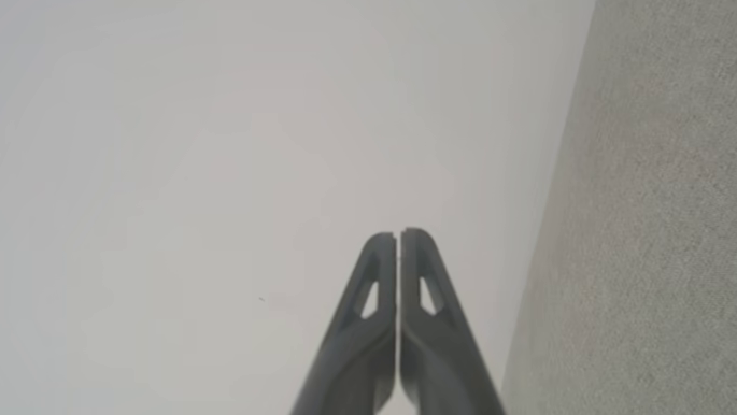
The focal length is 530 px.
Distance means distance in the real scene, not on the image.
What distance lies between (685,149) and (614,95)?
0.091 meters

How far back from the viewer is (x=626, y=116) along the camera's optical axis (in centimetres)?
29.2

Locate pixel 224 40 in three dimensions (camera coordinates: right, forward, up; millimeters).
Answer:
(-139, 508, 162)

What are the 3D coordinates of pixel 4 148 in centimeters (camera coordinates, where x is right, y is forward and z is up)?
(-37.6, 55.6, 6.1)

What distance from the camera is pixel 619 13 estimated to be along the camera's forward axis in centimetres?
30.8

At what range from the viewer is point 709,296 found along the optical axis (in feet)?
0.697

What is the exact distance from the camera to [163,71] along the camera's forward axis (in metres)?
0.523

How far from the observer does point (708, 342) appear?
8.41 inches

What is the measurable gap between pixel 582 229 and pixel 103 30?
0.461 metres

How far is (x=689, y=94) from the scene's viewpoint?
0.744 feet

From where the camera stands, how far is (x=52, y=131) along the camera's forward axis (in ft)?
1.800

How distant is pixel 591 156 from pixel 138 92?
42.9 cm

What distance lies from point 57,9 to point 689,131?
0.530 m

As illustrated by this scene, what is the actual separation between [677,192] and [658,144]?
29 mm

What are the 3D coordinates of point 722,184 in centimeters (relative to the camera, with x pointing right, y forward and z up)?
(13.9, 20.3, 0.9)

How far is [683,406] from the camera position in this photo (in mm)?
233

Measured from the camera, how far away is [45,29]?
499mm
